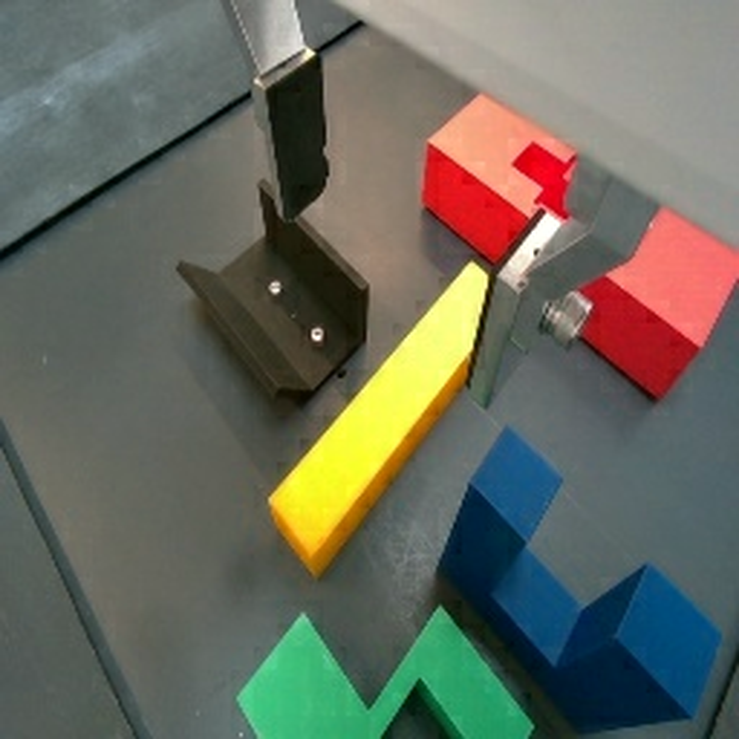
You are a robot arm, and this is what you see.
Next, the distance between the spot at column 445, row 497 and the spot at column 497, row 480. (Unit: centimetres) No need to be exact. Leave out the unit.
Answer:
10
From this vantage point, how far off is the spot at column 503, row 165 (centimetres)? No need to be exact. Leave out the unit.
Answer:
36
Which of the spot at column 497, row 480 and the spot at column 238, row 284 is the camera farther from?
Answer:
spot at column 238, row 284
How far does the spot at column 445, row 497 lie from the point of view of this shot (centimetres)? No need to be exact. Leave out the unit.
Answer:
30
